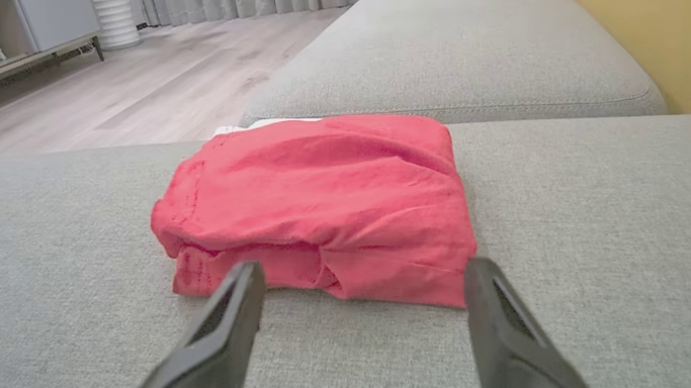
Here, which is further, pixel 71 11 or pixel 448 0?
pixel 71 11

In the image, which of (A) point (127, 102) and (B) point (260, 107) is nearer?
(B) point (260, 107)

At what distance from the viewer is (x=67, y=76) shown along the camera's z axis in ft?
9.190

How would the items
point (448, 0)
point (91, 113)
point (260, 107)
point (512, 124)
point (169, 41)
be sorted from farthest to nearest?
point (169, 41)
point (91, 113)
point (448, 0)
point (260, 107)
point (512, 124)

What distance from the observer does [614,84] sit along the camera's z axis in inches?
23.37

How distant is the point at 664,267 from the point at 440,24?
2.288 ft

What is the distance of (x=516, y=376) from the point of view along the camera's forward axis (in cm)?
7.7

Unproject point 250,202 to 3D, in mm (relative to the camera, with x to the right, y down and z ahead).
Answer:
(-47, 5, 250)

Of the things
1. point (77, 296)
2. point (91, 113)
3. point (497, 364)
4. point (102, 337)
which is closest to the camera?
point (497, 364)

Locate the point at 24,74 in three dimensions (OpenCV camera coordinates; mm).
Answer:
(-1873, -697, 2982)

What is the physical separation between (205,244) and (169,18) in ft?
13.742

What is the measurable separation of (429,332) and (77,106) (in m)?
2.350

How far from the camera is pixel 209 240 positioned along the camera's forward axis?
0.232 meters

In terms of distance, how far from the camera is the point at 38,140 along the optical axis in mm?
1845

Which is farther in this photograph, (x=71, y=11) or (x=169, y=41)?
(x=169, y=41)

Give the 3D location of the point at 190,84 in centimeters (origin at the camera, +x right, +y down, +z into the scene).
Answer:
(-68.4, -48.2, 226.4)

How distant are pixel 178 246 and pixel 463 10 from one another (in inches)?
32.74

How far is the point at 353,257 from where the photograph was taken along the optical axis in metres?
0.223

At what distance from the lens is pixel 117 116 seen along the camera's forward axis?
1982mm

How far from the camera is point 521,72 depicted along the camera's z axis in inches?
24.62

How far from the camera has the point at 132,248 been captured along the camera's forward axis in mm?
306

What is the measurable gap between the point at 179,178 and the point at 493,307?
23.7 cm

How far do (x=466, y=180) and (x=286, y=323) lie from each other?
0.163m
